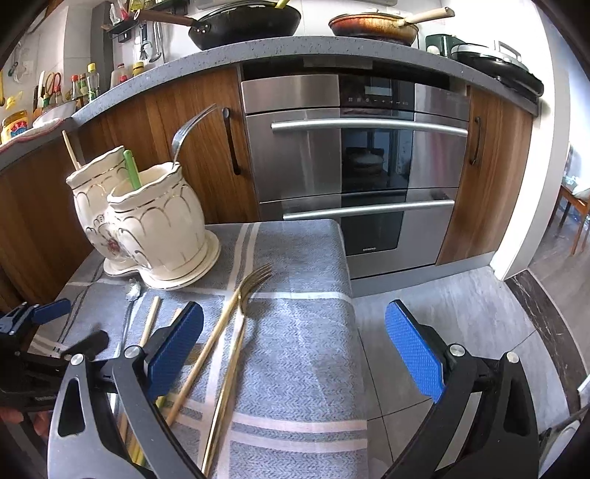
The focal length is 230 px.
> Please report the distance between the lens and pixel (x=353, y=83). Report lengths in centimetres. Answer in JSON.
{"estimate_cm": 38.4}
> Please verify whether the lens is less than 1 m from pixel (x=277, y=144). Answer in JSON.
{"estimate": true}
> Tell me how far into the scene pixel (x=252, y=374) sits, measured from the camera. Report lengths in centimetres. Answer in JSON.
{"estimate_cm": 14.5}
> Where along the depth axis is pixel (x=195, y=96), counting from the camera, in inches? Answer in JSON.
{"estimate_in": 14.6}
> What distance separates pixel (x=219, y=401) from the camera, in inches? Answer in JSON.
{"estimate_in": 5.0}
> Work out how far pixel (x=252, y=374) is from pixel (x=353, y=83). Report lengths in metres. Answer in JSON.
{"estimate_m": 0.521}
